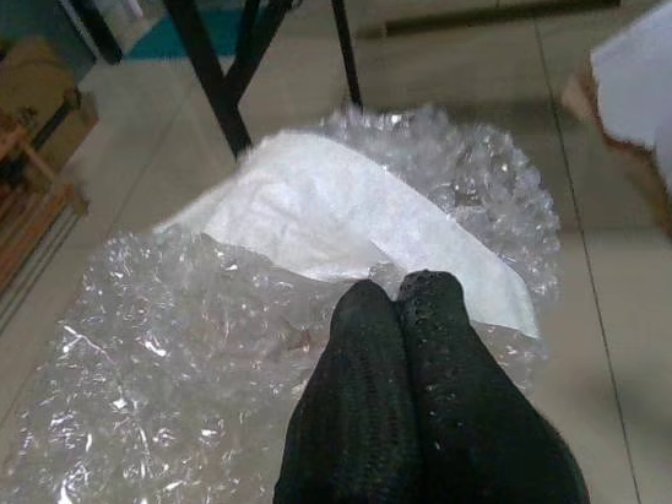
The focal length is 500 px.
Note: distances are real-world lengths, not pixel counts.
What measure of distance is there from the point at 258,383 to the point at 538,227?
0.083 m

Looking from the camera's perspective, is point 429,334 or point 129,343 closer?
point 429,334

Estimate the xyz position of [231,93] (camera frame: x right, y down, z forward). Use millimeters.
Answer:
(-137, -206, 663)

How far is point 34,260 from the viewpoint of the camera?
1.166 m

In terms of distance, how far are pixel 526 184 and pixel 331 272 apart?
0.204 feet

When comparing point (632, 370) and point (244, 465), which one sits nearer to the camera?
point (244, 465)

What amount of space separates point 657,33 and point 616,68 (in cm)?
2.3

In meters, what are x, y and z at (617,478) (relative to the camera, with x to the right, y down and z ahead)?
(0.393, 0.317, 0.671)

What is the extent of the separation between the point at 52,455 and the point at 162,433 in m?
0.022

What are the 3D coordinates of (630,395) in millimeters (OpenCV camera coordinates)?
(453, 221, 741)

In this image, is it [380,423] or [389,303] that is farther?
[389,303]

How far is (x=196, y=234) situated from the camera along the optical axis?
121 mm

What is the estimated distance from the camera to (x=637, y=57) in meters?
0.226

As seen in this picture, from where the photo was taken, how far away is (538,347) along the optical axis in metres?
0.109

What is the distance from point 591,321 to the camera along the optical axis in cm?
82.8

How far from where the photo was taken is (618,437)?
706 millimetres

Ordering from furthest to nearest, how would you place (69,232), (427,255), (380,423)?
1. (69,232)
2. (427,255)
3. (380,423)

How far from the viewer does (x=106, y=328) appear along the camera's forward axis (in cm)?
11.5

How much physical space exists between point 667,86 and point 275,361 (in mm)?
220

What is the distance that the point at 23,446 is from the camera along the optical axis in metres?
0.105

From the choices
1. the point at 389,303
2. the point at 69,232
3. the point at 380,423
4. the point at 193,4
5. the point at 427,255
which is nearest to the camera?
the point at 380,423

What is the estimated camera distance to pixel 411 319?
78 mm

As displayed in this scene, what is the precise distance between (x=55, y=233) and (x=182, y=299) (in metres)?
1.273
